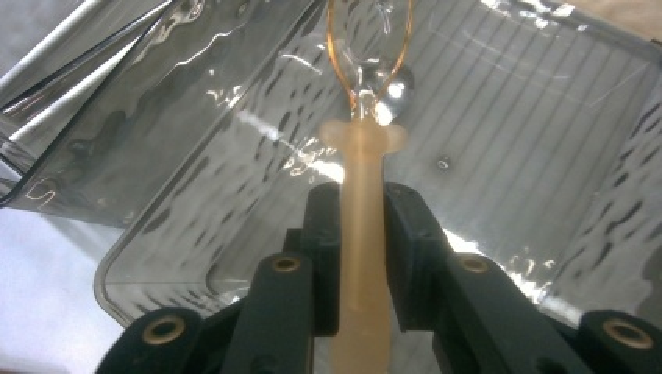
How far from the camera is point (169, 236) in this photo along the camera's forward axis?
0.439 ft

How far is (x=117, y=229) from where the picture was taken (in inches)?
7.79

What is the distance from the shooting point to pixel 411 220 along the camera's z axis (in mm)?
78

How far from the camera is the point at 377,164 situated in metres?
0.087

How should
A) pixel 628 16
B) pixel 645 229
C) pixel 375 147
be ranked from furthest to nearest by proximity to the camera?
pixel 628 16, pixel 645 229, pixel 375 147

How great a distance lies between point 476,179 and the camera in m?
0.183

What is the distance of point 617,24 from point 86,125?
10.97 inches

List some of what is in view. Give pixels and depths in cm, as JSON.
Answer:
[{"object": "cream-handled whisk", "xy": [363, 187], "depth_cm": 8.6}]

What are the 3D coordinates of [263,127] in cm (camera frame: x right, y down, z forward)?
(-3.0, -2.7, 15.2)

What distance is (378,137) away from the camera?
0.087 meters

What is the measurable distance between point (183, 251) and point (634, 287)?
0.563ft

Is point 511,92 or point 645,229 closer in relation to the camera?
point 645,229

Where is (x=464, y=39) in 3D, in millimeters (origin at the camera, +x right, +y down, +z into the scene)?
(81, -90, 205)

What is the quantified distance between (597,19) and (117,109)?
0.261 m

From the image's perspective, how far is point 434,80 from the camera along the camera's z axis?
200 millimetres

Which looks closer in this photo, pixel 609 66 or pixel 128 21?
pixel 609 66

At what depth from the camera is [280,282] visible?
0.063 meters

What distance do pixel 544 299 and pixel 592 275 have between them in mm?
30
